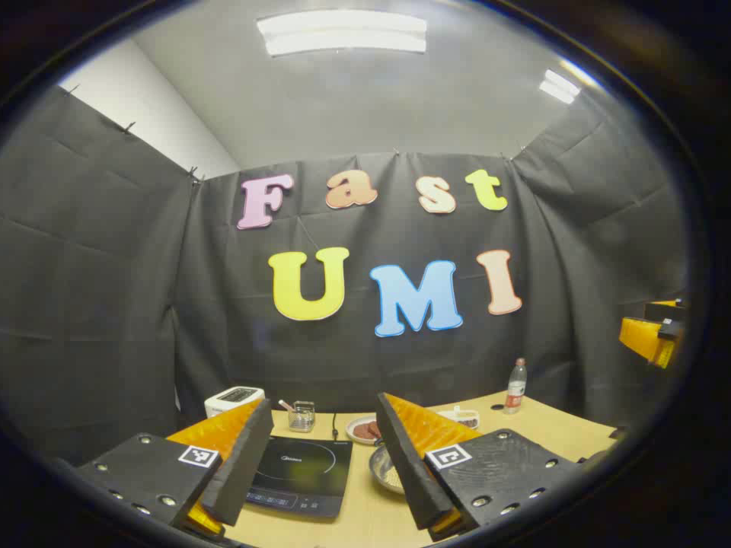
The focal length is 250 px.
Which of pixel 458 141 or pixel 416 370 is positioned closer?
pixel 416 370

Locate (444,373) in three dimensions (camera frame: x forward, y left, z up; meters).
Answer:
(0.916, -0.347, -0.466)

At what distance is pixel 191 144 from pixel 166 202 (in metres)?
1.052

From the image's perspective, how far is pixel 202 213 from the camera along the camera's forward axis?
1.126m

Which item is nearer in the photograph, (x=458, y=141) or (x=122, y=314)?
(x=122, y=314)

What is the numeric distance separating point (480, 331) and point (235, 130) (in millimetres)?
2772

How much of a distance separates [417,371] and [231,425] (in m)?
0.949

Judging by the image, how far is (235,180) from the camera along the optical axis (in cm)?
119.0

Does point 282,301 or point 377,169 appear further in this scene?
point 377,169

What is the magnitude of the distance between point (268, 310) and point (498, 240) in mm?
1143

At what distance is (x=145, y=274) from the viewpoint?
0.774 meters

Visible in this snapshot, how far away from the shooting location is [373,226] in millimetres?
1100

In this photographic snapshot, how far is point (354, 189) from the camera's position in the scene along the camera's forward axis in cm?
116.8

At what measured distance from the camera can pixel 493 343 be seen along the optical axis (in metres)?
0.941

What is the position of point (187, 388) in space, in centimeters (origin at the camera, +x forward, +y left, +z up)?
(85.3, 86.6, -66.4)

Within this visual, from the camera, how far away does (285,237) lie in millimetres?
1093

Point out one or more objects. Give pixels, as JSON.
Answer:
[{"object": "pot", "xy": [388, 469]}, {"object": "black induction cooktop", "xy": [303, 476]}]

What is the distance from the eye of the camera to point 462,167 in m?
1.195
